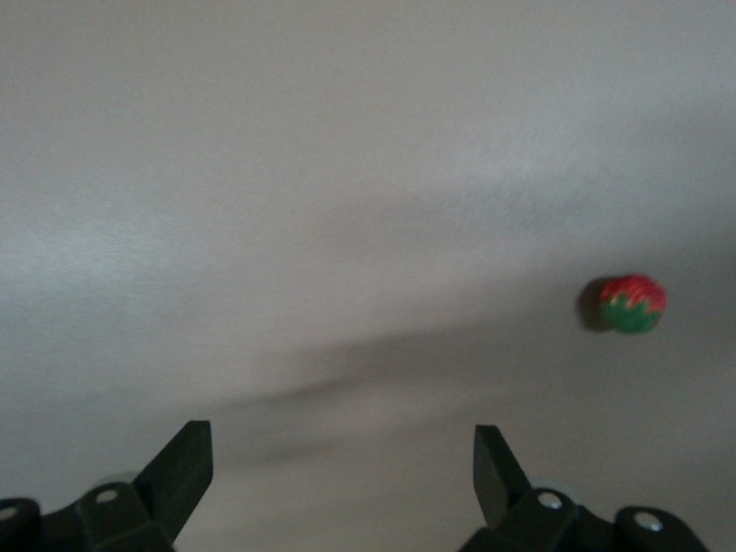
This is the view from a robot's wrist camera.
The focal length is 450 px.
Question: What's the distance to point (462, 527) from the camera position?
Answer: 10.1 inches

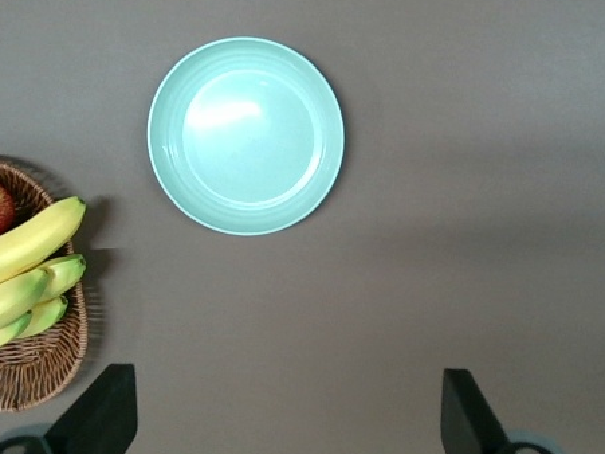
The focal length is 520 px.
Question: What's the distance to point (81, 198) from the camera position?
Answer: 22.3 inches

